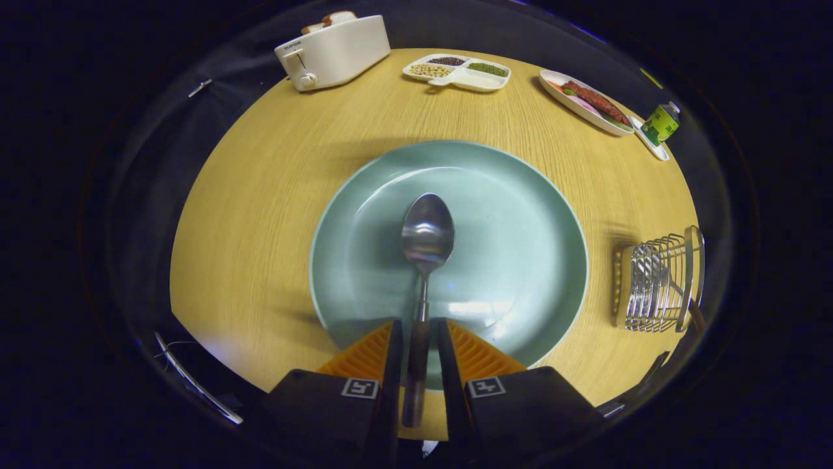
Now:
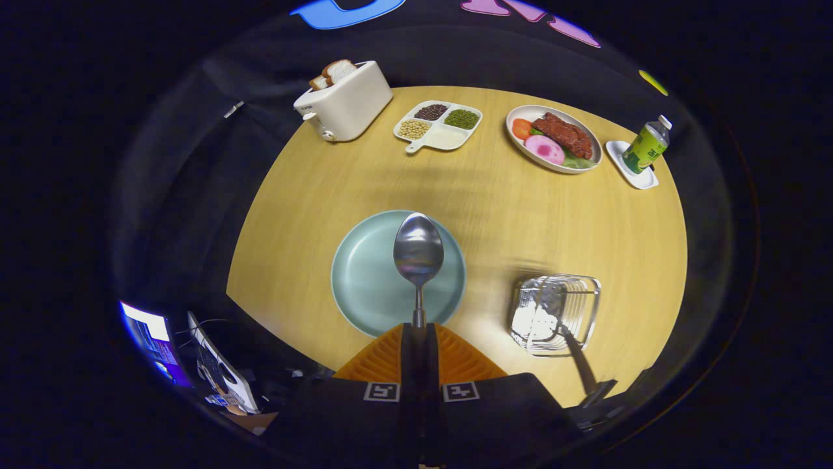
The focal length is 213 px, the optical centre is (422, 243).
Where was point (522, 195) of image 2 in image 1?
[586, 148]
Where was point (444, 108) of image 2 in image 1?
[460, 60]
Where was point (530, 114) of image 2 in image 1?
[554, 79]
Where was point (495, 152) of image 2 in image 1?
[538, 103]
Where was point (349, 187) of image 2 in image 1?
[337, 128]
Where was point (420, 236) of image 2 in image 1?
moved
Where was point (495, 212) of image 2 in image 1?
[570, 163]
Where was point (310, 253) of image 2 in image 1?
[267, 236]
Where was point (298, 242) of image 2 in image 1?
[248, 222]
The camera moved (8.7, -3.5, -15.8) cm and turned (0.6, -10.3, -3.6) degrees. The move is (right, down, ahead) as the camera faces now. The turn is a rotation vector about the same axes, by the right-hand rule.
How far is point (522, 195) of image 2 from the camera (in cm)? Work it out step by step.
Same point in image 1: (586, 148)
Lens distortion: too large to triangulate
Depth ≈ 30.0 cm
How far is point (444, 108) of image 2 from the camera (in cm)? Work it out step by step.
Same point in image 1: (460, 60)
Lens distortion: too large to triangulate
Depth ≈ 37.6 cm
